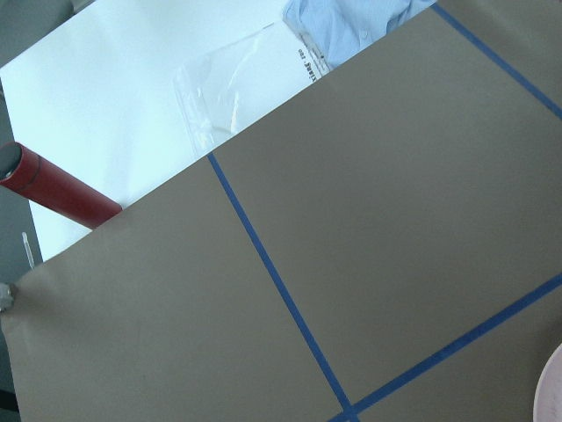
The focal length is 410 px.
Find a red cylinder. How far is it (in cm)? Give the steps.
Pixel: (33, 178)
Opposite edges: (44, 205), (64, 171)
Size in the image = sqrt((64 - 44)**2 + (205 - 171)**2) = 39 px
Actual size ~ 5.5 cm
Depth = focal length * actual size / size in the image = 410 * 5.5 / 39 = 57.8 cm
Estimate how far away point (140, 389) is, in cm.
51.2
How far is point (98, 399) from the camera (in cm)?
52.3
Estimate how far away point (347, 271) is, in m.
0.495
